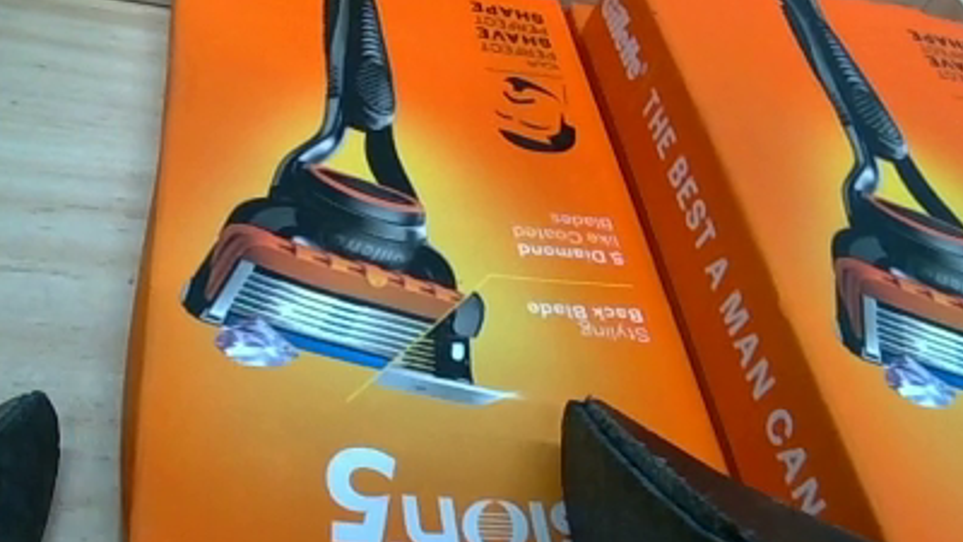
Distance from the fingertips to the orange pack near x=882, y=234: 4.4 inches.
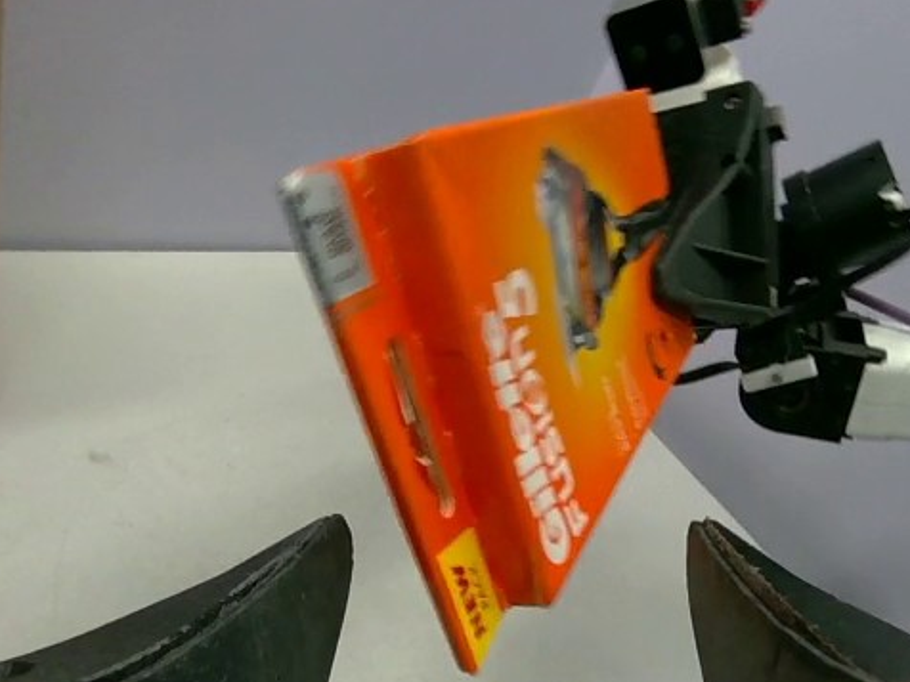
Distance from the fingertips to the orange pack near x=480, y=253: 2.1 inches.
